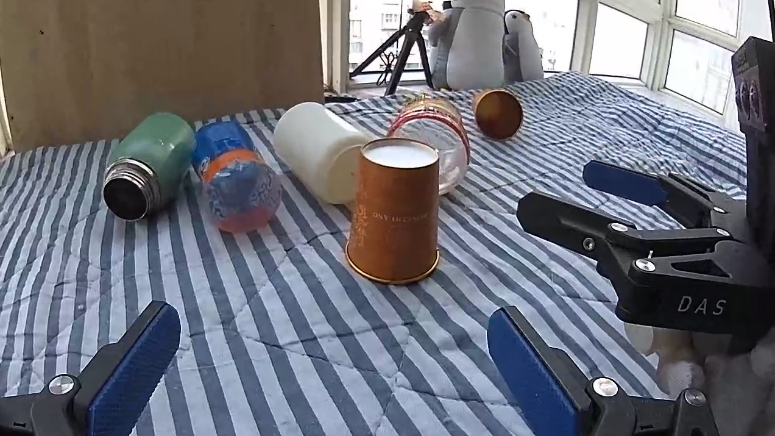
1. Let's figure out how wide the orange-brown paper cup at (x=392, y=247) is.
Approximately 5.5 cm
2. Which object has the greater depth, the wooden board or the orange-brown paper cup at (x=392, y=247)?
The wooden board
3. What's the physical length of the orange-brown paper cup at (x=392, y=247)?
Approximately 9.8 cm
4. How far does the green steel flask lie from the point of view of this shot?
Approximately 29.8 cm
